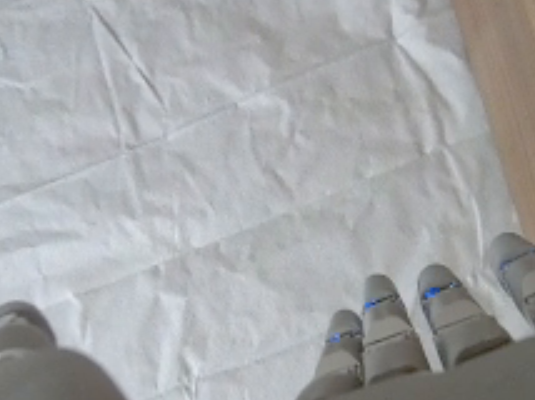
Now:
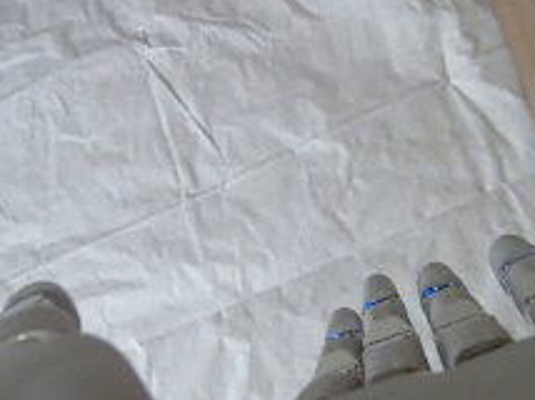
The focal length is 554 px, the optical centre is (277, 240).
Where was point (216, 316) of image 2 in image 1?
[153, 270]
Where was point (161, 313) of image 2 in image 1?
[97, 266]
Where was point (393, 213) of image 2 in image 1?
[334, 172]
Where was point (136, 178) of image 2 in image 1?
[76, 127]
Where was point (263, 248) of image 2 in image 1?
[203, 203]
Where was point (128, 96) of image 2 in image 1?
[70, 41]
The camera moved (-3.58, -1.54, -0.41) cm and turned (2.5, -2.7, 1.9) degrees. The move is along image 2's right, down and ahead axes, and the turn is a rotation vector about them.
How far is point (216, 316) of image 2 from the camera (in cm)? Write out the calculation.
Match in image 1: (153, 270)
Lens distortion: small, but non-square pixels can throw off triangulation
Depth by eye: about 57.3 cm
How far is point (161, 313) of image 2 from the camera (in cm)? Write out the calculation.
Match in image 1: (97, 266)
Lens distortion: small, but non-square pixels can throw off triangulation
Depth by eye: about 58.8 cm
